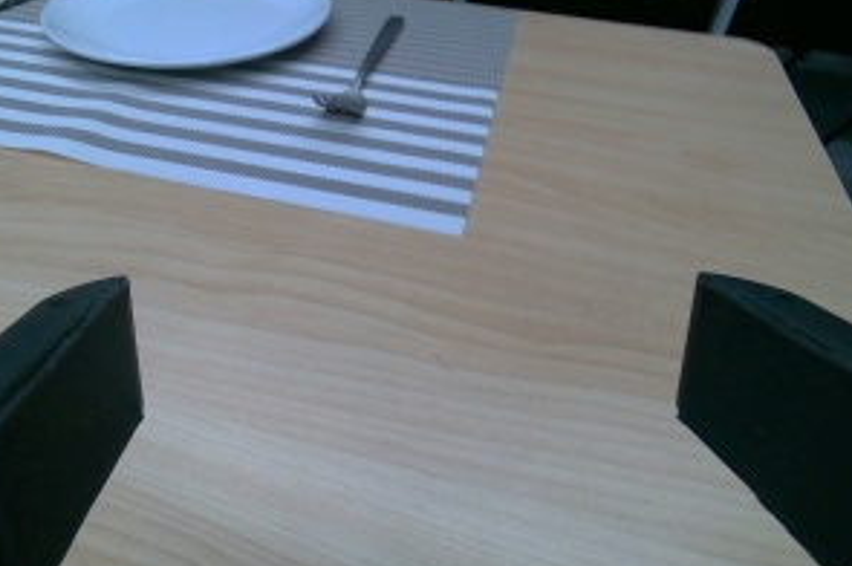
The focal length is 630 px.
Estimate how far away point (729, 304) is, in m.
0.085
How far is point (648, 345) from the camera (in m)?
0.243
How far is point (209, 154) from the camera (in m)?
0.336
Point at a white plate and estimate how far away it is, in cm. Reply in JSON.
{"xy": [174, 15], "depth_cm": 46.9}
